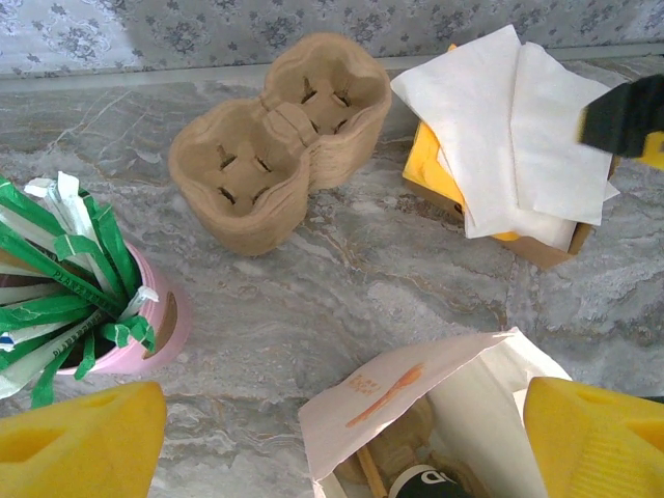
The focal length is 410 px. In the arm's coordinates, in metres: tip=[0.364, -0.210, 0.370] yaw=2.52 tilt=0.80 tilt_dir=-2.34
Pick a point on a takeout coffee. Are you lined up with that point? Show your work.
Takeout coffee: pixel (425, 483)
Spot straight below the gripper: (292, 396)
Gap right in the picture: about 0.116 m
Gap up in the picture: about -0.072 m
Picture right, in the arm's axes = (cos(yaw), sin(yaw)) = (cos(2.52), sin(2.52)) = (-0.813, 0.582)
Picture up, in the arm's axes = (-sin(yaw), cos(yaw)) = (-0.582, -0.813)
Move = gap right * picture right + gap up * picture up = 0.116 * (-0.813, 0.582) + (-0.072) * (-0.582, -0.813) = (-0.052, 0.126) m
Goal = tip + move = (0.364, -0.210) + (-0.052, 0.126) = (0.312, -0.084) m
Length of the move = sqrt((-0.052)^2 + 0.126^2) = 0.136 m
Lined up (within 0.02 m)? 0.136 >= 0.02, so no
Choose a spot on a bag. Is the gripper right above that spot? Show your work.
Bag: pixel (415, 389)
Spot straight below the gripper: (292, 396)
Gap right in the picture: about 0.050 m
Gap up in the picture: about 0.005 m
Picture right, in the arm's axes = (cos(yaw), sin(yaw)) = (cos(2.52), sin(2.52)) = (-0.813, 0.582)
Picture up, in the arm's axes = (-sin(yaw), cos(yaw)) = (-0.582, -0.813)
Move = gap right * picture right + gap up * picture up = 0.050 * (-0.813, 0.582) + 0.005 * (-0.582, -0.813) = (-0.044, 0.025) m
Goal = tip + move = (0.364, -0.210) + (-0.044, 0.025) = (0.320, -0.185) m
Length of the move = sqrt((-0.044)^2 + 0.025^2) = 0.051 m
Lined up (within 0.02 m)? 0.051 >= 0.02, so no
